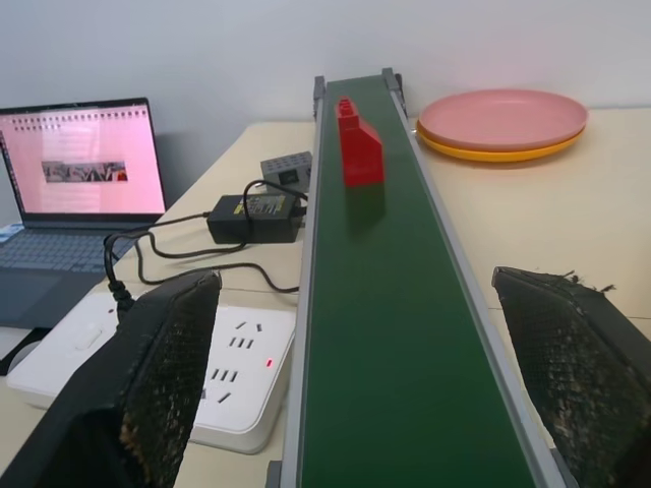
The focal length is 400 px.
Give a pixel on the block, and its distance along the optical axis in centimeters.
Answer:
(358, 142), 30.9 centimeters

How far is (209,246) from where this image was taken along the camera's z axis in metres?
0.438

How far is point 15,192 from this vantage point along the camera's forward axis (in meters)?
0.954

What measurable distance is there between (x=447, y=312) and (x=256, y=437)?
0.129 meters

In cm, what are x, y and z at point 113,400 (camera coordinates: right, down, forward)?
(-3.0, 2.2, 5.7)

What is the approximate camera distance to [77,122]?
2.634ft

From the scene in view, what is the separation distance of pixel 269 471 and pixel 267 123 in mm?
654

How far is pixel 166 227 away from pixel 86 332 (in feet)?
0.644

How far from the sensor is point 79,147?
83.1 centimetres

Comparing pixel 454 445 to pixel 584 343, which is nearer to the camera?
pixel 584 343

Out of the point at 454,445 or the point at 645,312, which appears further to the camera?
the point at 645,312

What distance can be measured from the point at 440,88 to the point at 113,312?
1.811ft

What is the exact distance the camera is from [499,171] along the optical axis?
0.461m

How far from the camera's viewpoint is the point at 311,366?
0.618 ft

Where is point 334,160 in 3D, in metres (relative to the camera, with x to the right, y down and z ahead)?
(0.008, -0.080, 0.379)

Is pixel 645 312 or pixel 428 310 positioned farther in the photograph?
pixel 645 312

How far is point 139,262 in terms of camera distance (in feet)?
1.409

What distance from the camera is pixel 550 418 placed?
0.078 m
